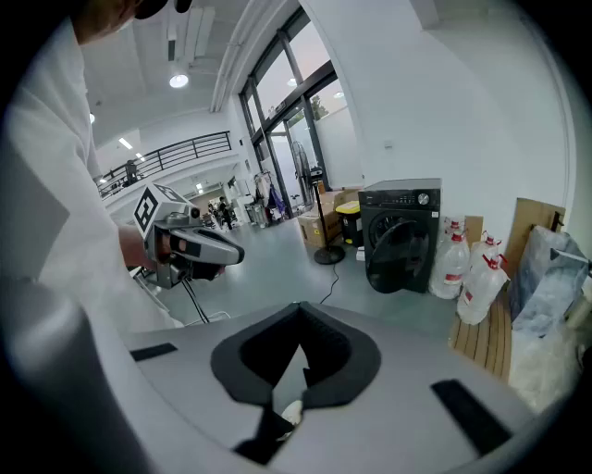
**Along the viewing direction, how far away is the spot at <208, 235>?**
207 mm.

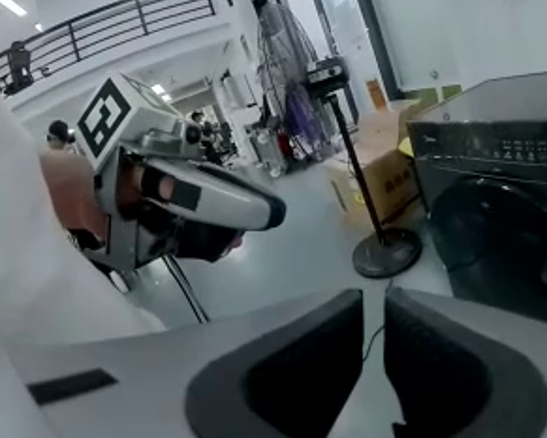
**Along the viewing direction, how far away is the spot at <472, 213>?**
603 mm.

